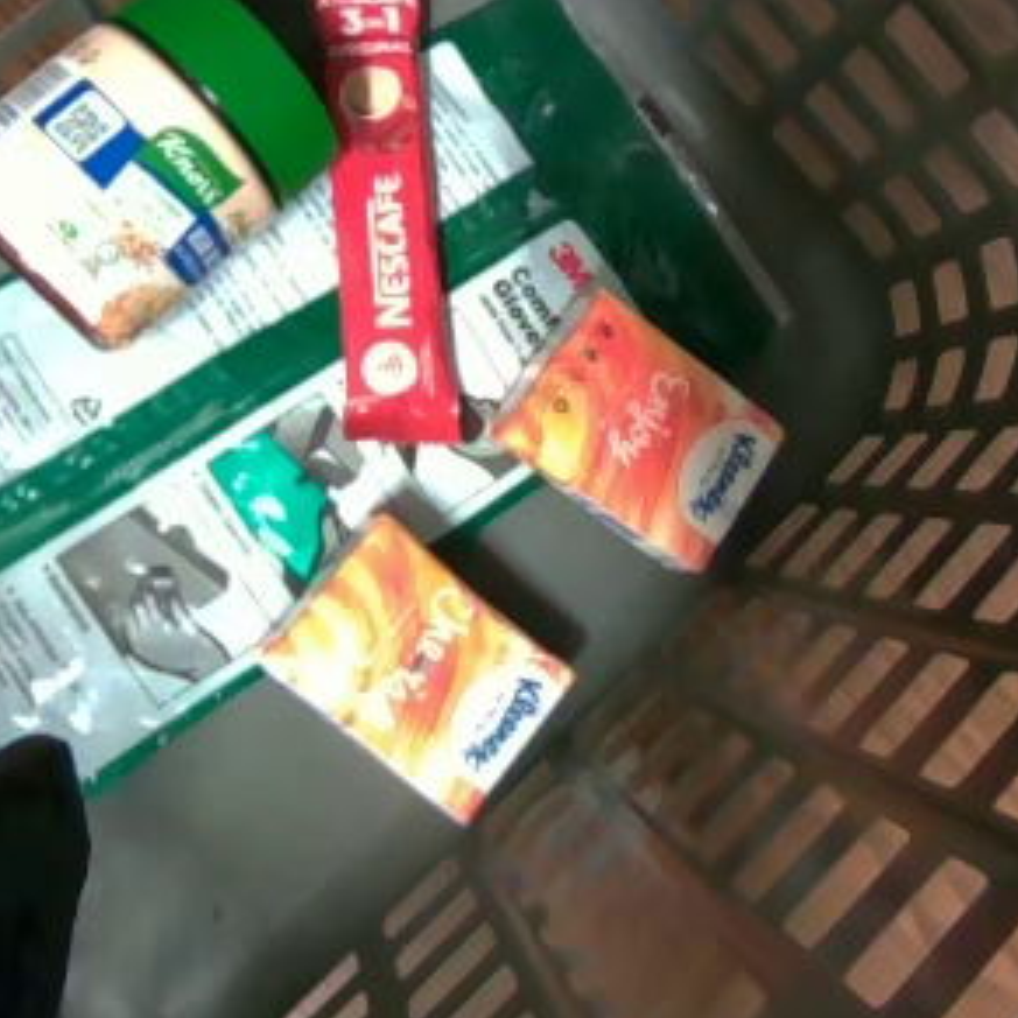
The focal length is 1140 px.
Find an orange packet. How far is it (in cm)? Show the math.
Location: (397, 655)
Endpoints: (317, 584), (522, 747)
Size in pixels = √((522 − 317)² + (747 − 584)²) = 262 px
Real size ≈ 7.2 cm
Distance = focal length × real size / size in pixels = 1140 × 7.2 / 262 = 31.3 cm
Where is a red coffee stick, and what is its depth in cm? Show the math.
Location: (404, 397)
Endpoints: (337, 199), (431, 192)
Size in pixels = √((431 − 337)² + (199 − 192)²) = 94 px
Real size ≈ 2.8 cm
Distance = focal length × real size / size in pixels = 1140 × 2.8 / 94 = 34.0 cm
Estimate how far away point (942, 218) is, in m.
0.333
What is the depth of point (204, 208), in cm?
28.5
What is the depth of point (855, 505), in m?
0.327
